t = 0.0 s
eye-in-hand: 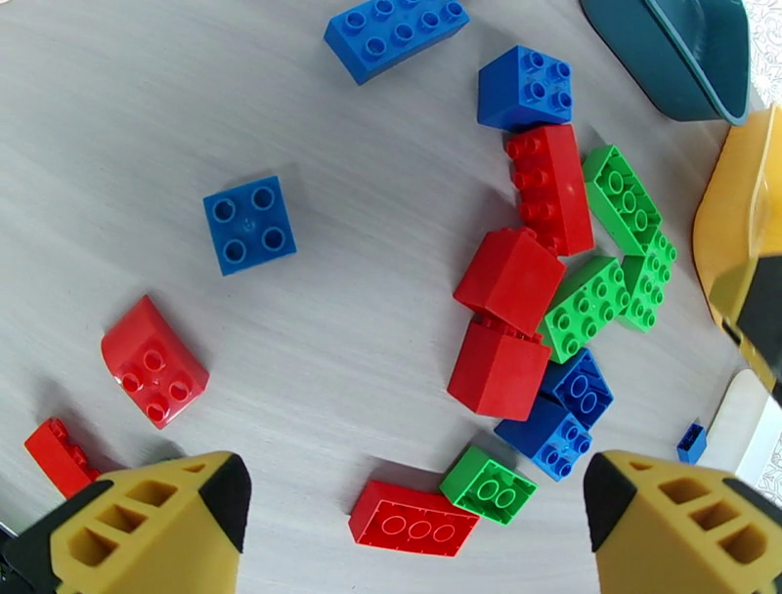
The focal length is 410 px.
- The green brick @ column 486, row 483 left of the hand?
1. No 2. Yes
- 1. No
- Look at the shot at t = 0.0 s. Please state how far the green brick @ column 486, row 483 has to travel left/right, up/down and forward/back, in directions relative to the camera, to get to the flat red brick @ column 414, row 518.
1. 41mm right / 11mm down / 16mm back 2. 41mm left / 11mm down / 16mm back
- 2. 41mm left / 11mm down / 16mm back
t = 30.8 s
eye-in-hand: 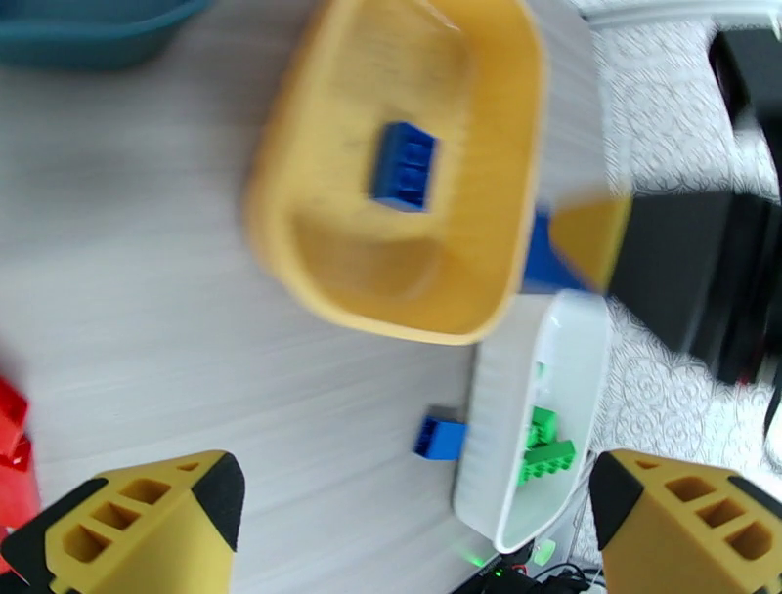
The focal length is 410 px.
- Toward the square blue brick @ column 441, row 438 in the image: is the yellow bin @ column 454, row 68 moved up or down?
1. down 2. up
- 1. down
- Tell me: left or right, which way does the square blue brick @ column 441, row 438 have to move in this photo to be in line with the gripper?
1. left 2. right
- 1. left
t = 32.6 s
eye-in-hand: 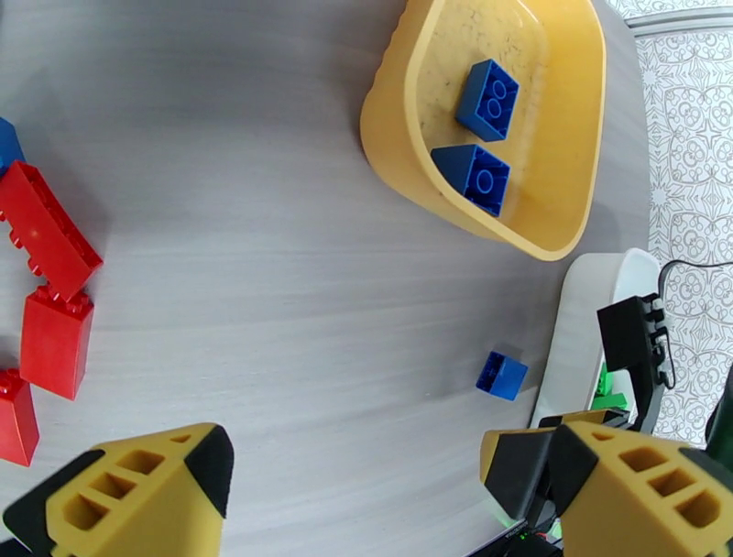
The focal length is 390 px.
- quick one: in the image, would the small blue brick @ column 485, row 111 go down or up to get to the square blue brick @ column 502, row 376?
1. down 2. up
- 1. down
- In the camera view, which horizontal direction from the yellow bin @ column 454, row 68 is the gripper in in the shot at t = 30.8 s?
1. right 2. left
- 2. left
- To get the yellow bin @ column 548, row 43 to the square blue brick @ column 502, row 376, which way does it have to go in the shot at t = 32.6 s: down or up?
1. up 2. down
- 2. down
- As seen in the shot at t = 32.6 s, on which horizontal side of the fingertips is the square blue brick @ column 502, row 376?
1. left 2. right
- 2. right
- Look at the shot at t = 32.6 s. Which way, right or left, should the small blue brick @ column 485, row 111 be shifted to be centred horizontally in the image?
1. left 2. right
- 1. left
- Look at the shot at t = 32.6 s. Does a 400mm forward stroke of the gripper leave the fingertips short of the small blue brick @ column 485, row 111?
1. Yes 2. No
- 2. No
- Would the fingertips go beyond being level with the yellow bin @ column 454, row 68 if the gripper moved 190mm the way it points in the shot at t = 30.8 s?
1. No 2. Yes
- 1. No
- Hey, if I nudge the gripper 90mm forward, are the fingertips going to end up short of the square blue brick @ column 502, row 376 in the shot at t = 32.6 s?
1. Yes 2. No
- 1. Yes
